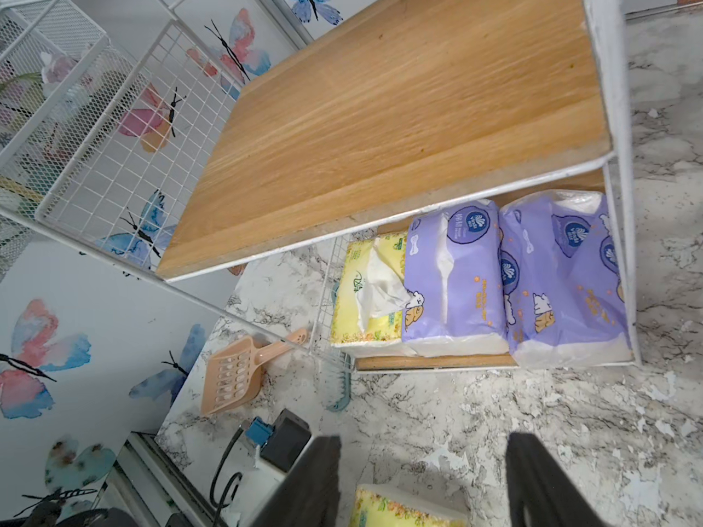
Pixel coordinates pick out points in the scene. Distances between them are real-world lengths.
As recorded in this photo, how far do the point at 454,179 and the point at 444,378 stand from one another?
28.4 centimetres

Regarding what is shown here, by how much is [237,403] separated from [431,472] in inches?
11.75

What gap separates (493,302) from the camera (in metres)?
0.305

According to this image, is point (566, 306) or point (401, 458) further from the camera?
point (401, 458)

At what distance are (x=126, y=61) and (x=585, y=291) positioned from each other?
54.2 centimetres

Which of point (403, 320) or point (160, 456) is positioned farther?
point (160, 456)

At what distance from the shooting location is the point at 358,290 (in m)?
0.390

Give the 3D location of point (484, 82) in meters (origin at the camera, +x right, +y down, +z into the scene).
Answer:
(0.059, -0.075, 0.153)

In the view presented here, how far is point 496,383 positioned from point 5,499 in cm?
67.7

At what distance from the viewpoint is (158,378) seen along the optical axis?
0.712 m

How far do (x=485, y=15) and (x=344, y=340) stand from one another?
0.309 m

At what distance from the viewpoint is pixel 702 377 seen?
0.803ft

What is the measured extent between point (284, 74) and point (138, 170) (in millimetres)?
431

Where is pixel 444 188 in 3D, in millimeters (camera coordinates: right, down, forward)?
(38, -28, 144)

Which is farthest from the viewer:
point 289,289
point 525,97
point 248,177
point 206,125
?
point 206,125

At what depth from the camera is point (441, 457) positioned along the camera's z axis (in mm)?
349

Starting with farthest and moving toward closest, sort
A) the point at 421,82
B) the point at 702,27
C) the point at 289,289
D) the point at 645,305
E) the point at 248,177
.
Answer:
the point at 289,289 > the point at 702,27 > the point at 645,305 > the point at 248,177 > the point at 421,82

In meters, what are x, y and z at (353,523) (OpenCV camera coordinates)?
(0.005, 0.205, 0.322)

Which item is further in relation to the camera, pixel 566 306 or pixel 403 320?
pixel 403 320

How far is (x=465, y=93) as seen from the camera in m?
0.159

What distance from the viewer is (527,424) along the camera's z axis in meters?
0.312

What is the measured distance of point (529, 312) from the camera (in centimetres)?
29.1

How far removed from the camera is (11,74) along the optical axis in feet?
1.650
